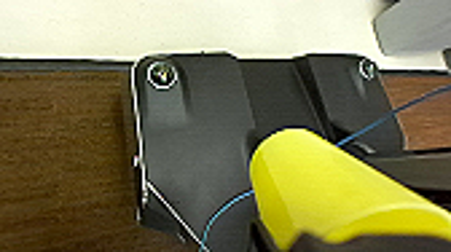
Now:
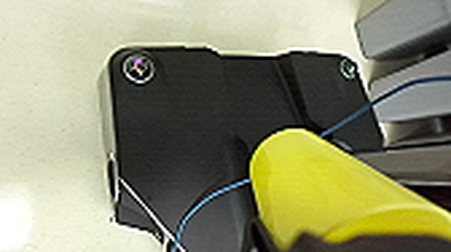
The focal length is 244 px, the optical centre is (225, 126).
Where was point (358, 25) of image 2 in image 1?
[375, 22]
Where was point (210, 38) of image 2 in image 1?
[225, 42]
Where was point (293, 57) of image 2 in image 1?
[310, 60]
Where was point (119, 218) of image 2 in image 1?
[145, 219]
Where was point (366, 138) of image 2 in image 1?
[387, 138]
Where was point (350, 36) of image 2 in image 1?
[366, 35]
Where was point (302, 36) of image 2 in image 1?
[316, 36]
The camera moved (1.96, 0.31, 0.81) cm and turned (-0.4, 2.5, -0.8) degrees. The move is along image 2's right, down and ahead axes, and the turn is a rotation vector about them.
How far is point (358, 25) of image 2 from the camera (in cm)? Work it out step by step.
Match in image 1: (375, 22)
Lens distortion: small
Corrected for the turn = (375, 22) rotated by (0.4, -2.5, 0.8) degrees = (363, 25)
Parallax in x = 363 - 358 = 5 px, too small to triangulate
Depth ≈ 105.7 cm
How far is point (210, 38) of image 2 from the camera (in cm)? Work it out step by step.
Match in image 1: (225, 42)
Lens distortion: small
Corrected for the turn = (225, 42) rotated by (0.4, -2.5, 0.8) degrees = (216, 40)
Parallax in x = 216 - 210 = 6 px, too small to triangulate
Depth ≈ 86.4 cm
